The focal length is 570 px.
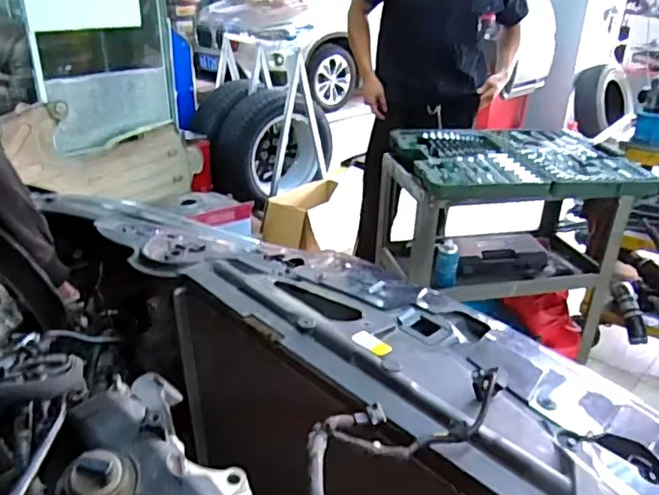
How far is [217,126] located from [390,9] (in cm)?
124.7

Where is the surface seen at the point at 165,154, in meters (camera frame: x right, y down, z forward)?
(-0.723, -0.412, 2.508)

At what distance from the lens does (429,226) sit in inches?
62.25

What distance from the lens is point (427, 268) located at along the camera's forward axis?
1625 mm

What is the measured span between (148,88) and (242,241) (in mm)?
1561

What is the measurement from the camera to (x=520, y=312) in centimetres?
198.2

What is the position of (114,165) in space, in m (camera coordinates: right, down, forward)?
(-0.895, -0.342, 2.359)

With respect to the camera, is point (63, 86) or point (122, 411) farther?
point (63, 86)

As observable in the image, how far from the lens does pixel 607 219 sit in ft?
5.956

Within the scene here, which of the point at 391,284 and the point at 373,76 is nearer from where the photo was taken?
the point at 391,284

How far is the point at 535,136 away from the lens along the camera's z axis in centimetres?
185.3

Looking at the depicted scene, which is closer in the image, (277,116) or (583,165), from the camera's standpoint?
(583,165)

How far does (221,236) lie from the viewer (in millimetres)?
1094

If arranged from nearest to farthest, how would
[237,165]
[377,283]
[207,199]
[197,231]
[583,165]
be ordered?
[377,283] < [197,231] < [583,165] < [207,199] < [237,165]

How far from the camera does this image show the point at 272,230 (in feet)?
8.516

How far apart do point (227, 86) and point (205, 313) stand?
2125 mm

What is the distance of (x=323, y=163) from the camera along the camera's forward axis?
2.805 metres

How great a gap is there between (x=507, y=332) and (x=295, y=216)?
5.795 ft

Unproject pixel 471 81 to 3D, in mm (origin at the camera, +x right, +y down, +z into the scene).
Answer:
(469, -550, 1893)

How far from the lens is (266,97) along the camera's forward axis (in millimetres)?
2712

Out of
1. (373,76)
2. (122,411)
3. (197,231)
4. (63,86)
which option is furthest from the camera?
(63,86)

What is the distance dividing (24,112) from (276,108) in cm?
110.7

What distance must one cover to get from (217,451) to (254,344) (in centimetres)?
32.6
